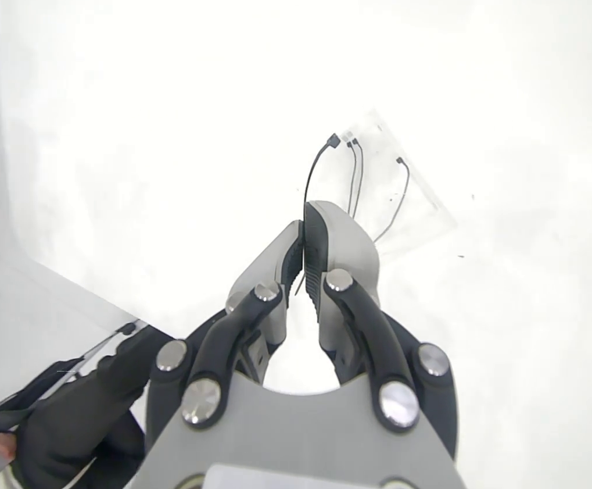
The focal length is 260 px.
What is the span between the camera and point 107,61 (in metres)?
0.25

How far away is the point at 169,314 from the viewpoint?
0.34 metres

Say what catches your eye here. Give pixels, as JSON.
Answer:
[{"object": "clear sheet", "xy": [434, 203]}, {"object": "black zip tie", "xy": [333, 141]}]

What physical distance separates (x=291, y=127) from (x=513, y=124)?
15.9 cm

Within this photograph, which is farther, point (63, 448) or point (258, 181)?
point (63, 448)

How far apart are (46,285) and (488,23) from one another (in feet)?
7.55

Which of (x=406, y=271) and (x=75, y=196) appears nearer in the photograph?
(x=406, y=271)

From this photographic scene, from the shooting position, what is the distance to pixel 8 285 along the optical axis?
183.2 centimetres

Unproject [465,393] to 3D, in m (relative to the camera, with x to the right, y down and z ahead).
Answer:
(0.149, 0.128, 0.238)

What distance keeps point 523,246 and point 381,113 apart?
142 mm

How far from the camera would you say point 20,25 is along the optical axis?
0.896 ft

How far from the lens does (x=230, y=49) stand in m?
0.21

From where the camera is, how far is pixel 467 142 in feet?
0.57

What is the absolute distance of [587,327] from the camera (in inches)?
7.45

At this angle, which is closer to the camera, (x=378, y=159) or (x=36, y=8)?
(x=378, y=159)

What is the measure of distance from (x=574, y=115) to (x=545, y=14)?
6.4 cm

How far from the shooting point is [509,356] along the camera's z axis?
21.5 cm

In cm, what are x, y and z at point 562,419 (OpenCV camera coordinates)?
(21.3, 13.8, 21.7)
